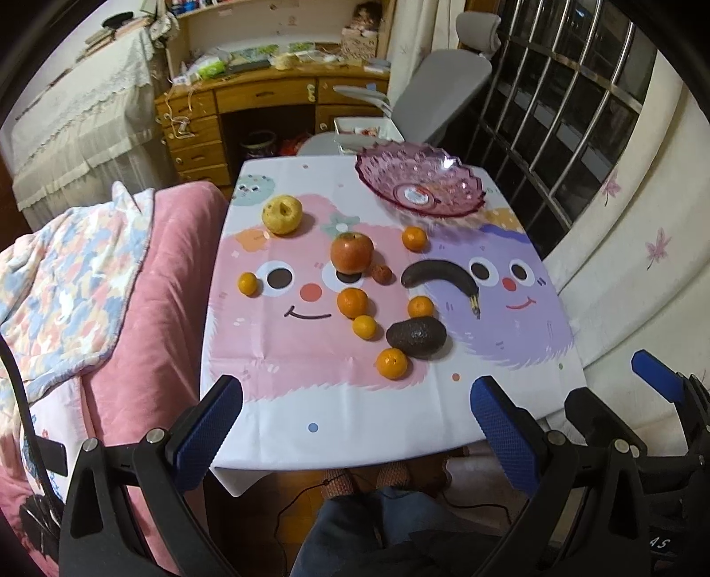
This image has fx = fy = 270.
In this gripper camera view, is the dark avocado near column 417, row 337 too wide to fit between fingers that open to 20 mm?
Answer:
yes
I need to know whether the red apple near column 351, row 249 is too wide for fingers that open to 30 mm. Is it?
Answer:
yes
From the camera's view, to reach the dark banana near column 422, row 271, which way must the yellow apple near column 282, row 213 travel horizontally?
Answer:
right
